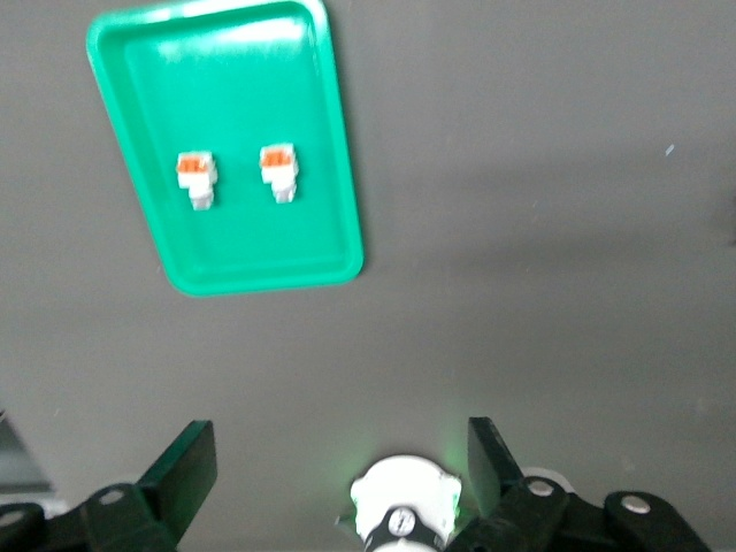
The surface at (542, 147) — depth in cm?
51.4 centimeters

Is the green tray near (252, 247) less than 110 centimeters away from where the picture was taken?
yep

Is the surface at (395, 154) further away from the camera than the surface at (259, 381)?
nope

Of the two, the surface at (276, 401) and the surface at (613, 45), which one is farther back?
the surface at (276, 401)

